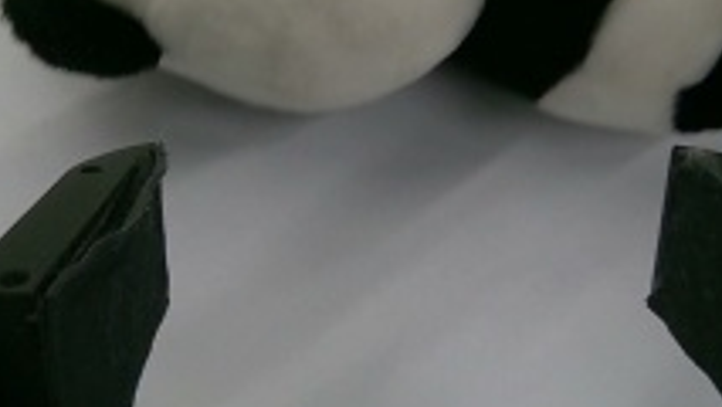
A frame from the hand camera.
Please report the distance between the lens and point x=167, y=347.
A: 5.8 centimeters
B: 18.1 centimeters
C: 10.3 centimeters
B
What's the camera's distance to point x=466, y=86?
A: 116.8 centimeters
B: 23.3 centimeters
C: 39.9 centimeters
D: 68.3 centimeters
B
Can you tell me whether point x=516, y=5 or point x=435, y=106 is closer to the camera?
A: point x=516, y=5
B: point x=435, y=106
A
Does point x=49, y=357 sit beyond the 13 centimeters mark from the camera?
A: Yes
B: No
B
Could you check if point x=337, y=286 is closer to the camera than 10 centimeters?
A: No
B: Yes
A
